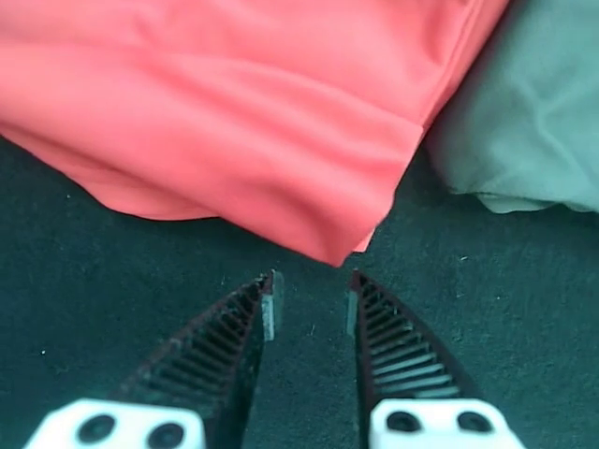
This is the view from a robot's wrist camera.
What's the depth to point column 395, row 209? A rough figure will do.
0.16 metres

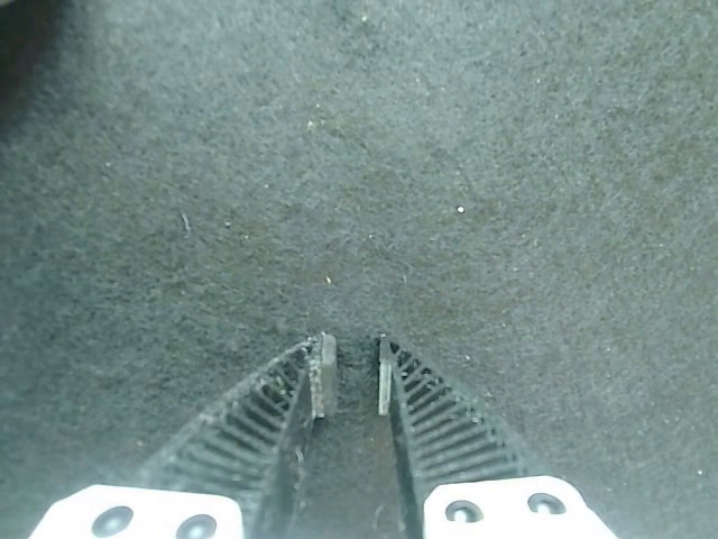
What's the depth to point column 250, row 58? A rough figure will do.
0.14 metres

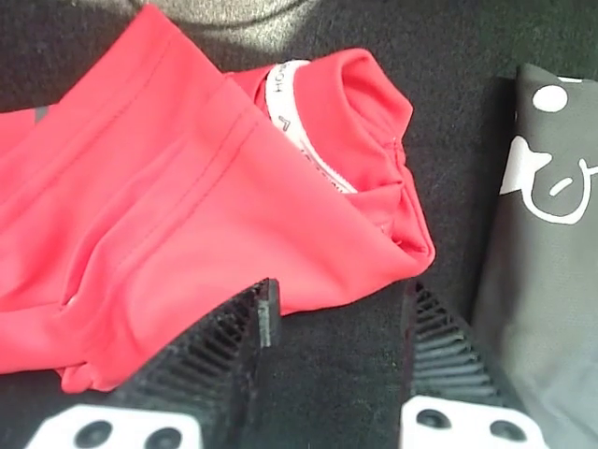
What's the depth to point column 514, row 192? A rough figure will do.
0.17 metres

